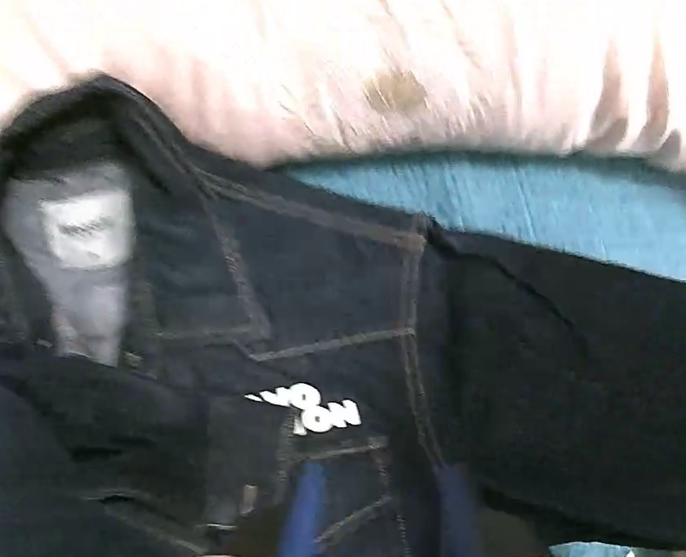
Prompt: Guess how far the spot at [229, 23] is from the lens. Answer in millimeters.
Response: 221 millimeters.

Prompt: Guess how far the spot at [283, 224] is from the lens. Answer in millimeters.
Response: 315 millimeters.

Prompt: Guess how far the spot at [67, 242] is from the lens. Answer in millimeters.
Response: 269 millimeters.

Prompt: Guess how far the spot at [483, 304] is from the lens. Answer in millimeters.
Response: 312 millimeters.

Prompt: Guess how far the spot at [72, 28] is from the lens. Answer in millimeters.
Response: 203 millimeters.

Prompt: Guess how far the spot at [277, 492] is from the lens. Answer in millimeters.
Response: 256 millimeters.

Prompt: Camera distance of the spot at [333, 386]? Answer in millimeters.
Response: 285 millimeters.

